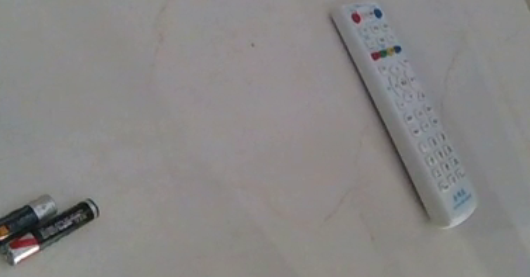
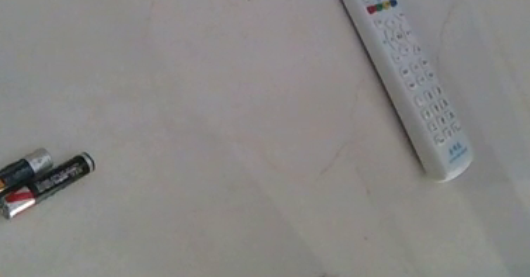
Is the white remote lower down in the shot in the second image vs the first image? no
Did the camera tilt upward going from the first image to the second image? no
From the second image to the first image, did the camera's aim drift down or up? up
